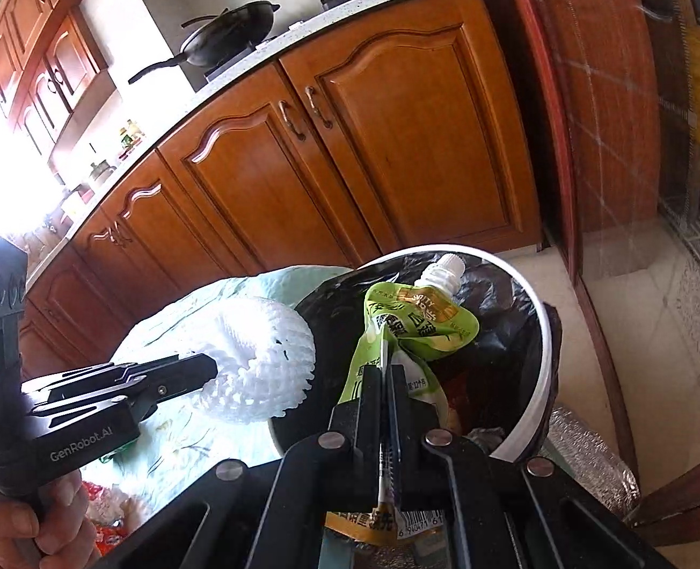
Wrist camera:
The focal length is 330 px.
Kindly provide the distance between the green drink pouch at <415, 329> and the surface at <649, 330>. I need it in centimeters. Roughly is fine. My estimate is 41 centimeters.
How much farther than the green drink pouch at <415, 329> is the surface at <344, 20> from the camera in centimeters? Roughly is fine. About 37 centimeters further away.
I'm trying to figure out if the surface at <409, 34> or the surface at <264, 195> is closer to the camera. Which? That's the surface at <409, 34>.
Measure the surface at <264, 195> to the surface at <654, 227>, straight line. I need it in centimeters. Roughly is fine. Approximately 86 centimeters.
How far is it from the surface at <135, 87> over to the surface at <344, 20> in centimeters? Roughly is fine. That's roughly 96 centimeters.
